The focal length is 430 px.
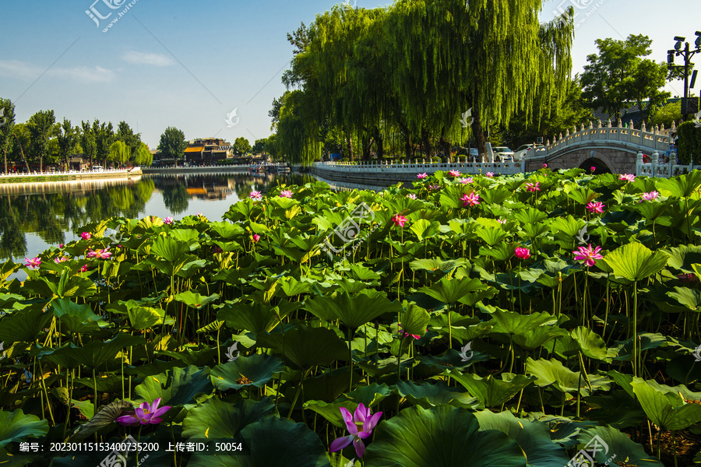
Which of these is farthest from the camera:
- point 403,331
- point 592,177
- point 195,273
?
point 592,177

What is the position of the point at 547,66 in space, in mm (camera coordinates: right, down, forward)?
(6649, -5648, 14570)

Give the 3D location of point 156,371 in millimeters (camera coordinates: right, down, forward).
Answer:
(-657, 468, 1458)

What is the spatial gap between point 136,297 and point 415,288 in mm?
1785

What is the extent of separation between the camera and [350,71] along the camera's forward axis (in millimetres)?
18125

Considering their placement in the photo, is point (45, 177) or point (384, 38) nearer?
point (384, 38)

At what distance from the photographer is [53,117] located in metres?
52.1

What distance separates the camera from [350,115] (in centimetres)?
1902

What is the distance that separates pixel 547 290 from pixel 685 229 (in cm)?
74

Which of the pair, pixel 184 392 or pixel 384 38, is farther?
pixel 384 38

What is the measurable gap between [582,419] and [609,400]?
0.33 feet

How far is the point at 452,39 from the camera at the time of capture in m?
14.1

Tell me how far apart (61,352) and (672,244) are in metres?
3.10

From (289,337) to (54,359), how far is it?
76 cm

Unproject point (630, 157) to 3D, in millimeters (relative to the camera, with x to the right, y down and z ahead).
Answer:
(9527, -2584, 14664)

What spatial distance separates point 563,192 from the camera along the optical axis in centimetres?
362

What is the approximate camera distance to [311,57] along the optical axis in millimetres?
22031

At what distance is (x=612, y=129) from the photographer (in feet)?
51.1

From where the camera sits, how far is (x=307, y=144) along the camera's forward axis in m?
24.1

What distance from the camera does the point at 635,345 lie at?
141cm

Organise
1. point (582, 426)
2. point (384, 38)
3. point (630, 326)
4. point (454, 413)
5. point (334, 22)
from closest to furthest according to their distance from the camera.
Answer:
point (454, 413)
point (582, 426)
point (630, 326)
point (384, 38)
point (334, 22)

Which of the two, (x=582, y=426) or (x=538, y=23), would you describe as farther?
(x=538, y=23)

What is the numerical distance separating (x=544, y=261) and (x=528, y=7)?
14.7 m
